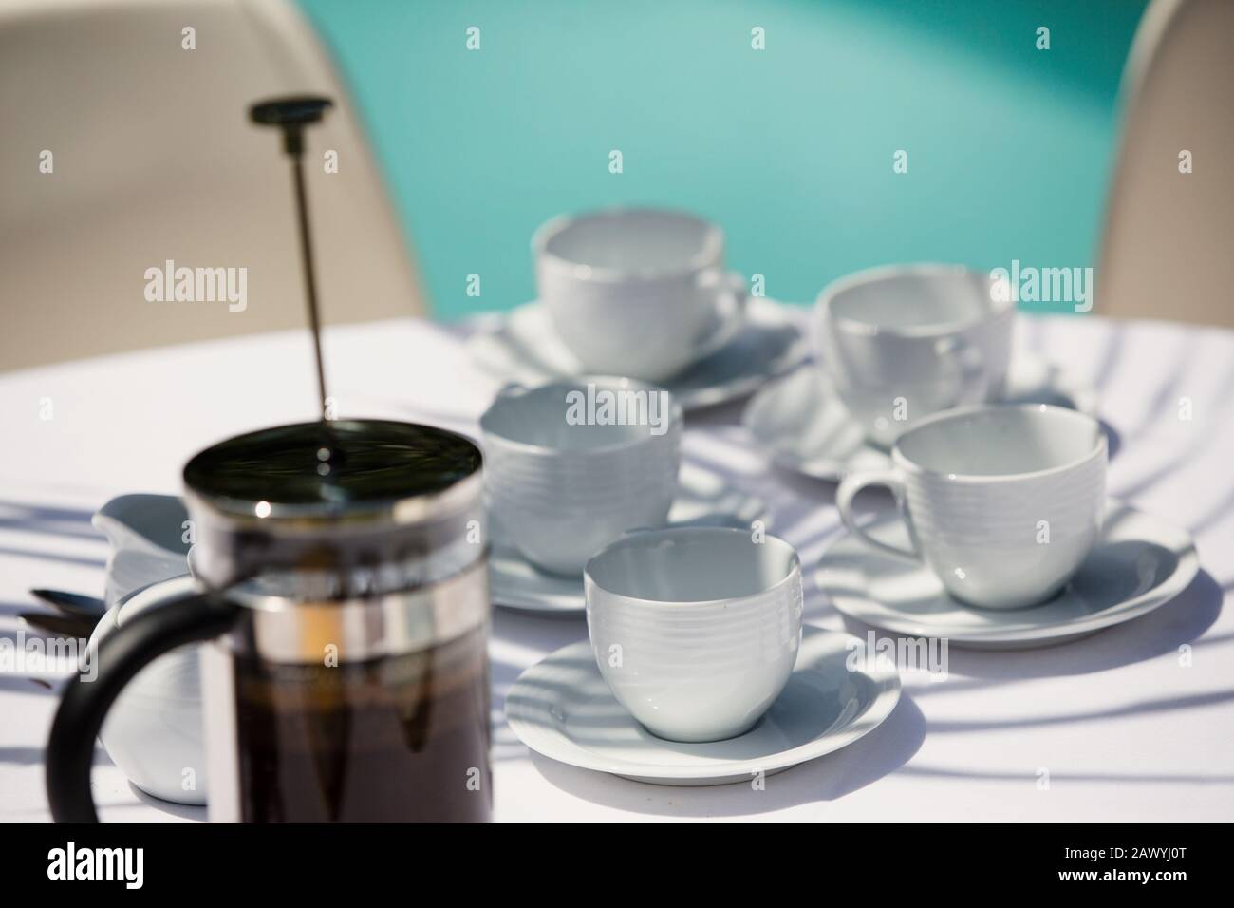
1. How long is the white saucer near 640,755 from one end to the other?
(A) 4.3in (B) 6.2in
B
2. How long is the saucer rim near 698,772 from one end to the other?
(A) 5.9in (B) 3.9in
A
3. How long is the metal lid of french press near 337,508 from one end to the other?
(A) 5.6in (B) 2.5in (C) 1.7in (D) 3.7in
D
